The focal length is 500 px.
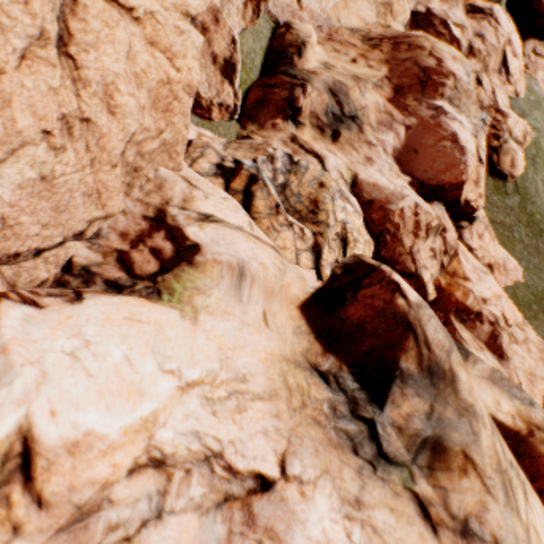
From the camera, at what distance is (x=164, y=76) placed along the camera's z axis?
836 cm

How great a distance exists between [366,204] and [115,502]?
28.7 ft

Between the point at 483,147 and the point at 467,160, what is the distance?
2087 mm

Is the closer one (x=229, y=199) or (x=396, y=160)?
(x=229, y=199)

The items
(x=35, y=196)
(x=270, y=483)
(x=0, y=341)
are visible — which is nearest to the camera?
(x=0, y=341)

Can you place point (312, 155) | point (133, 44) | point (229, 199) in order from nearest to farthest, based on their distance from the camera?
point (133, 44), point (229, 199), point (312, 155)

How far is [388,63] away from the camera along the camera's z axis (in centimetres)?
1467

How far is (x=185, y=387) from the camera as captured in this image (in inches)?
266

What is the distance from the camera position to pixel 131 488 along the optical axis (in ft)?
18.2

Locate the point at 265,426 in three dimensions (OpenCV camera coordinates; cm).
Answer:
(-4, 203, 714)

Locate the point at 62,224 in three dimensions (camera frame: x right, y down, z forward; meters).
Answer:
(-2.99, -0.74, 7.65)

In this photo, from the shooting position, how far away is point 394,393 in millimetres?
8543

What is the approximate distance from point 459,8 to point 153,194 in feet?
61.1

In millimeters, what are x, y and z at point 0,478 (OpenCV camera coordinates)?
(-2284, 1725, 4856)

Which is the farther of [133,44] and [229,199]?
[229,199]

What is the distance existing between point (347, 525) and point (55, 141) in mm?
6346

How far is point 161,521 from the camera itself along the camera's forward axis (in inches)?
221

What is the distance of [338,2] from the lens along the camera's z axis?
16417 mm

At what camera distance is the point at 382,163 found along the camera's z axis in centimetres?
1287

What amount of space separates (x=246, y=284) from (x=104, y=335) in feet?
9.19

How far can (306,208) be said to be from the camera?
1078 cm

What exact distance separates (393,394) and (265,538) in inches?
134

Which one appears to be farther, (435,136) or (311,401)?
(435,136)
